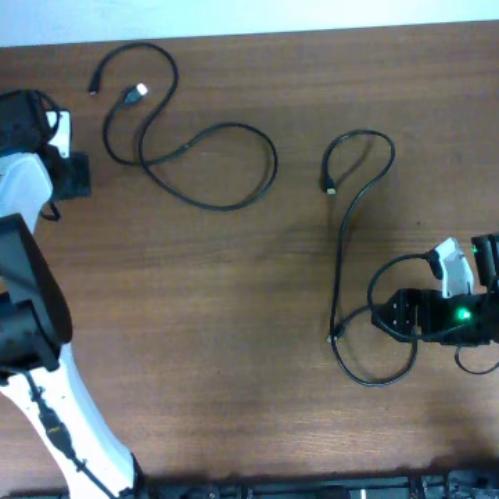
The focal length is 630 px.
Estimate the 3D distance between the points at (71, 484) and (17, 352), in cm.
18.1
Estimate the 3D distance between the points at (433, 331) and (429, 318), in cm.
1.8
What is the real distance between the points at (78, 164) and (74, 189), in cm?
3.6
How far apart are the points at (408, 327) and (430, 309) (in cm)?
3.6
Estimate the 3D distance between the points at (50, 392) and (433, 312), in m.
0.44
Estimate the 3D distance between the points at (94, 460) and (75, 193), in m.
0.41
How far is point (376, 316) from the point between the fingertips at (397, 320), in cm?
5.3
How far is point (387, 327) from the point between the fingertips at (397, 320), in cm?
6.9
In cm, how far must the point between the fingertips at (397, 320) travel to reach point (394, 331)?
8.6
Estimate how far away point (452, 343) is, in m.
0.79
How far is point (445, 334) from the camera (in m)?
0.78
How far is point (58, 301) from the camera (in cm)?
58.3
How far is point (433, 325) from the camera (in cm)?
76.8
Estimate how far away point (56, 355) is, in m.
0.57
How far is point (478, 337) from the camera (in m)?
0.75
